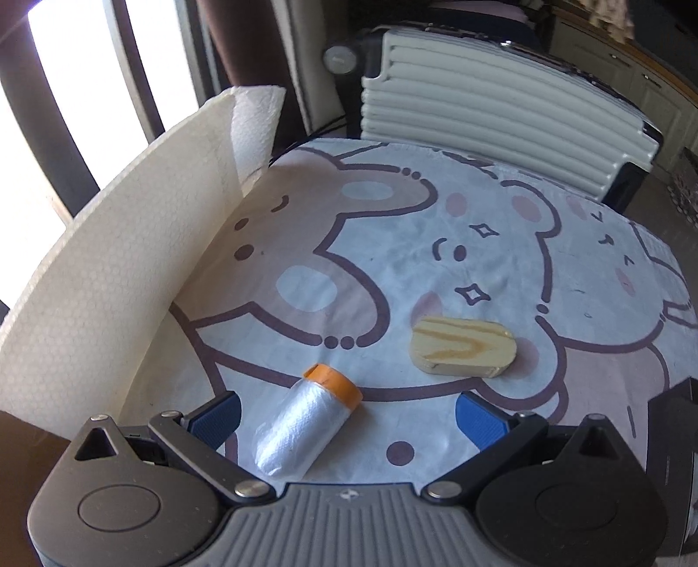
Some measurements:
Input: How far off is the spot at x=385, y=377 from whoever took this picture in millimeters? Leave out the unit.
Output: 271
Input: How far off is the spot at x=85, y=299 from whoever took this picture in millimeters? Leave out the unit.
Output: 201
Input: How far off is the spot at x=81, y=424 from whoever took this picture in millimeters? Leave out the unit.
Output: 214
Input: How far off is the spot at x=530, y=239 from whoever took this picture in millimeters? Leave out the unit.
Output: 353
